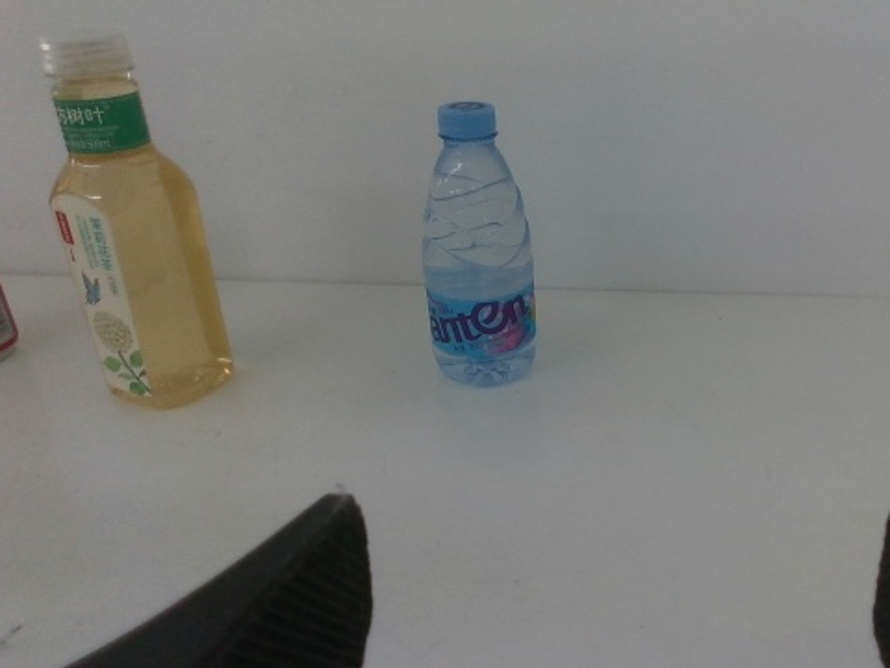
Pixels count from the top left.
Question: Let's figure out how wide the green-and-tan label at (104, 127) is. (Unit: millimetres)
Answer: roughly 28 millimetres

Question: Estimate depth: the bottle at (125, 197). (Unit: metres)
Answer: roughly 0.441 metres

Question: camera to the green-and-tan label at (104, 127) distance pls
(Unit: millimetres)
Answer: roughly 427 millimetres

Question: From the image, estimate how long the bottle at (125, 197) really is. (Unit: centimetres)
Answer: roughly 20.4 centimetres

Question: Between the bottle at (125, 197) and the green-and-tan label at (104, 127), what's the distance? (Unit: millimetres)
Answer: roughly 36 millimetres

